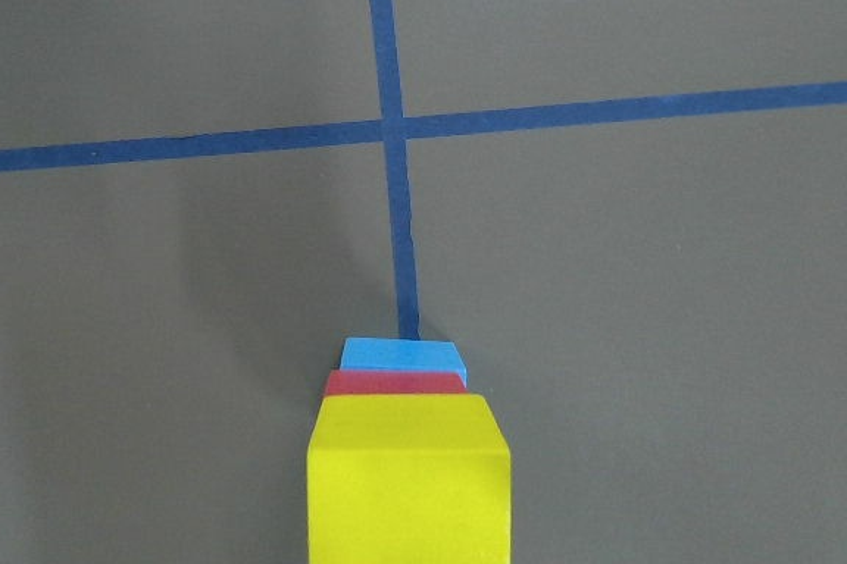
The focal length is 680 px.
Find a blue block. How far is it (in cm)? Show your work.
Location: (365, 354)
Endpoints: (345, 349), (463, 364)
Size in pixels = √((463 - 345)² + (364 - 349)²) = 119 px
Actual size ≈ 5.1 cm
Distance from the camera = focal length × actual size / size in pixels = 680 × 5.1 / 119 = 29.1 cm
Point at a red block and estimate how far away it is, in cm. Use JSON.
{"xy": [344, 381], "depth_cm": 24.9}
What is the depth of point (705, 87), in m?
0.311
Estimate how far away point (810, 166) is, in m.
0.313
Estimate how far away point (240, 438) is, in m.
0.318
